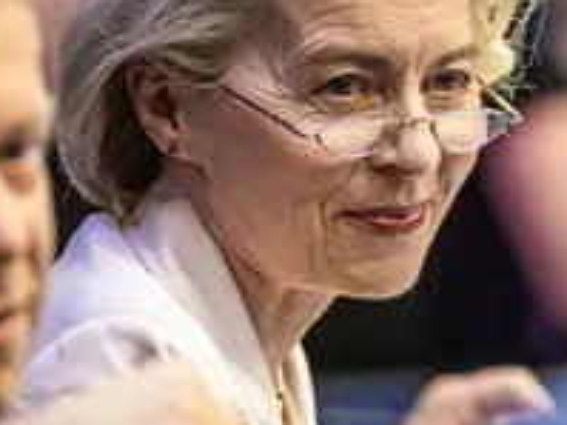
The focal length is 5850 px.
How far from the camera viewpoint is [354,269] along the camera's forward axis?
3395 mm

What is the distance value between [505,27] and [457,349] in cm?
268

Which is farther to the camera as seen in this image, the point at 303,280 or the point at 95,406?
the point at 303,280

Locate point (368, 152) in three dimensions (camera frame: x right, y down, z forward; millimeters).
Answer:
(50, -35, 3410)

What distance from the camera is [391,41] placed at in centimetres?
339

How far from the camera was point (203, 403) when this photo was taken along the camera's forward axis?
253cm

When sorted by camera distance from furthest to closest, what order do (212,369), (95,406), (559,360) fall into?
(559,360), (212,369), (95,406)

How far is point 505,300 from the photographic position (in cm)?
625

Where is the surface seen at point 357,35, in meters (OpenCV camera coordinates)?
(0.04, -0.10, 3.38)

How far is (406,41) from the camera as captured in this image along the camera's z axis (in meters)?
3.39

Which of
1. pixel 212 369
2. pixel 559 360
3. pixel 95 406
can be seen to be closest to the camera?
pixel 95 406

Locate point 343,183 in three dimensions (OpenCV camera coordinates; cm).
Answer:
(3, -2, 340)

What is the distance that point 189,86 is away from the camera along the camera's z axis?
3.41 meters

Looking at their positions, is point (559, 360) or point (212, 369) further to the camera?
point (559, 360)

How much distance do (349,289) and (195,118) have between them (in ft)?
0.46

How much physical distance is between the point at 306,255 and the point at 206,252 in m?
0.06

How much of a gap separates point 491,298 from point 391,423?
2014mm

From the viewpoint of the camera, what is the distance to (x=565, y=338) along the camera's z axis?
246 inches

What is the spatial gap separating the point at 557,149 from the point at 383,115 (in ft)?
9.83

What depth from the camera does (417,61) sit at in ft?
11.2

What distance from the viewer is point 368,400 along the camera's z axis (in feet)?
16.4

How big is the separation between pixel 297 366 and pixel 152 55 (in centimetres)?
21

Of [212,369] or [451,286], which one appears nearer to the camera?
[212,369]
